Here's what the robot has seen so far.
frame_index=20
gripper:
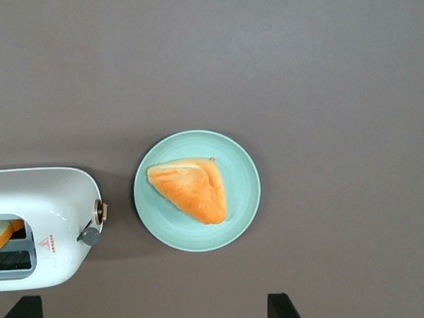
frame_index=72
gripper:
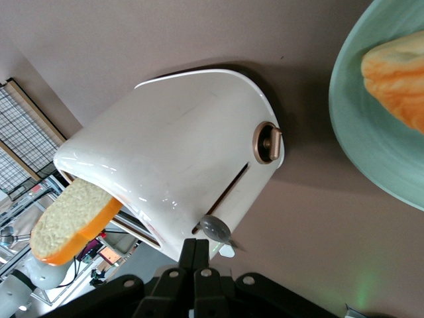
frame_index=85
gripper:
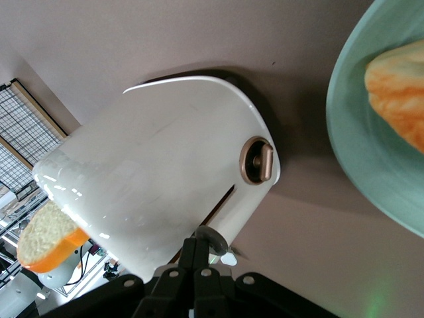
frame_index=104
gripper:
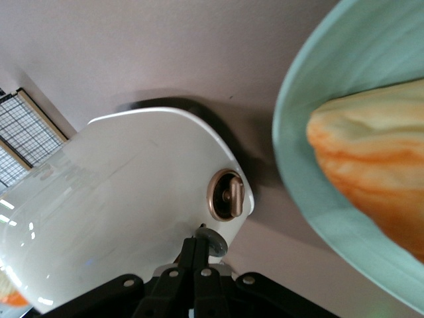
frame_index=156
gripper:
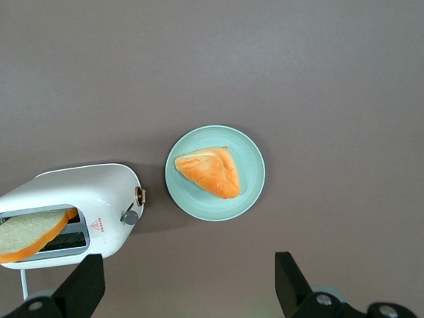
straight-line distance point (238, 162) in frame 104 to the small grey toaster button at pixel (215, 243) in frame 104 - 3 inches
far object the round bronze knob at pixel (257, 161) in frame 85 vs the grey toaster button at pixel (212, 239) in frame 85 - the round bronze knob
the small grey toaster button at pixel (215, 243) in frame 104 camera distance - 6 inches
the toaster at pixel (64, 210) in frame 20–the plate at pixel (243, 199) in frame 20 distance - 11 inches
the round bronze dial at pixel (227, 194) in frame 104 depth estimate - 8 inches
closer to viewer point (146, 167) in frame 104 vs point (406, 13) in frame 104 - point (406, 13) in frame 104
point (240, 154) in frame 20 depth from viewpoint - 24 inches
